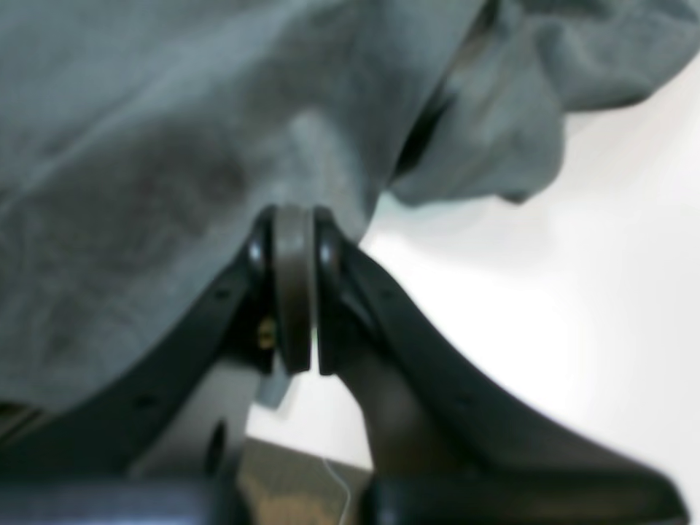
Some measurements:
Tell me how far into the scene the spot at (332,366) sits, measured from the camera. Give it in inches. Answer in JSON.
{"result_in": 3.9}
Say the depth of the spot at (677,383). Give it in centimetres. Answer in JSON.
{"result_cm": 20.8}
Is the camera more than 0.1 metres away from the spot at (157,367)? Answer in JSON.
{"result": false}
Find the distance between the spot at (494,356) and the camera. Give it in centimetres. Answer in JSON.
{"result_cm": 18.6}
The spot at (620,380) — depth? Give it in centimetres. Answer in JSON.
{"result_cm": 20.2}
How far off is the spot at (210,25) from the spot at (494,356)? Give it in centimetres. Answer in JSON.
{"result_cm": 18.6}
